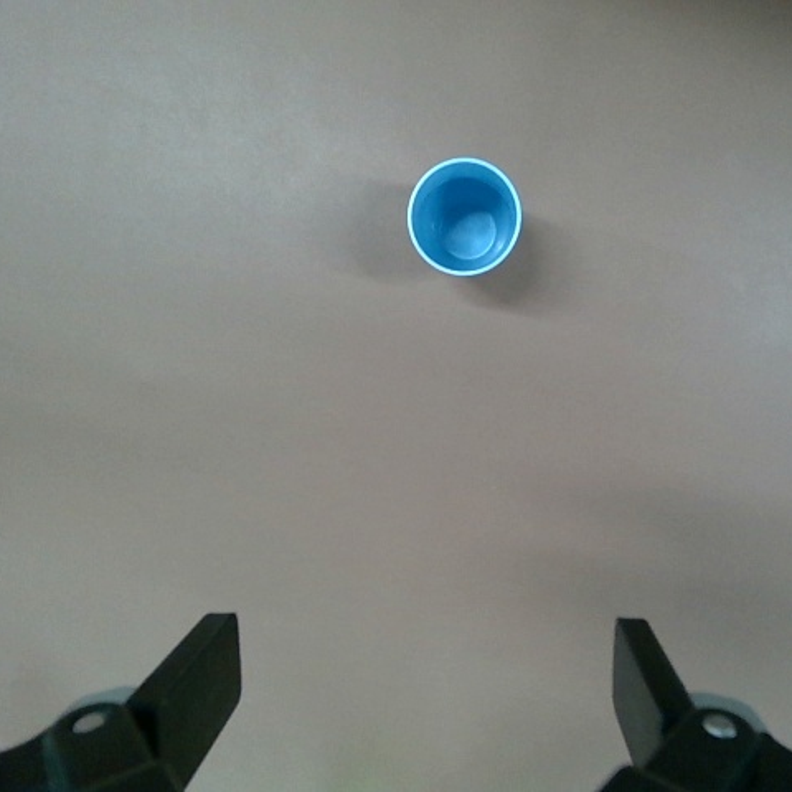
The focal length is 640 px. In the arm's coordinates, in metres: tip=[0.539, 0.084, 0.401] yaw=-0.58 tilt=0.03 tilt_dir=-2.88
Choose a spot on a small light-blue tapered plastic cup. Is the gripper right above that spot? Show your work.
Small light-blue tapered plastic cup: pixel (464, 207)
Where the gripper would land: (467, 401)
Gap right in the picture ≈ -0.001 m
Gap up in the picture ≈ 0.166 m
Picture right, in the arm's axes = (cos(yaw), sin(yaw)) = (cos(-0.58), sin(-0.58)) = (0.836, -0.548)
Picture up, in the arm's axes = (-sin(yaw), cos(yaw)) = (0.548, 0.836)
Move = gap right × picture right + gap up × picture up = -0.001 × (0.836, -0.548) + 0.166 × (0.548, 0.836) = (0.090, 0.139) m
Target = tip + move = (0.539, 0.084) + (0.090, 0.139) = (0.629, 0.223) m
Length of the move = √(0.090² + 0.139²) = 0.166 m
Lined up (within 0.02 m)? 0.166 ≥ 0.02, so no
